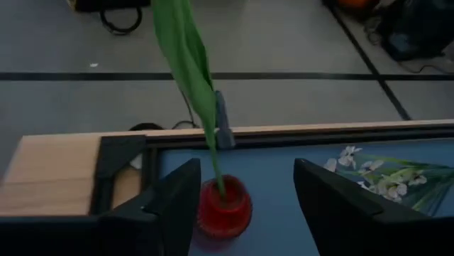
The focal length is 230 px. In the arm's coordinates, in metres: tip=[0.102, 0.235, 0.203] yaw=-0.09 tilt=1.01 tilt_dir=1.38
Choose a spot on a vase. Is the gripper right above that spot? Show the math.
Vase: pixel (223, 208)
Spot straight below the gripper: (220, 232)
Error right in the picture ~ 0.001 m
Error up in the picture ~ 0.017 m
Picture right, in the arm's axes = (cos(yaw), sin(yaw)) = (cos(-0.09), sin(-0.09)) = (0.996, -0.090)
Picture up, in the arm's axes = (-sin(yaw), cos(yaw)) = (0.090, 0.996)
Move = error right * picture right + error up * picture up = 0.001 * (0.996, -0.090) + 0.017 * (0.090, 0.996) = (0.003, 0.017) m
New position = tip + move = (0.102, 0.235) + (0.003, 0.017) = (0.105, 0.252) m
Distance to move = sqrt(0.003**2 + 0.017**2) = 0.017 m
Lined up (within 0.02 m)? 0.017 < 0.02, so yes
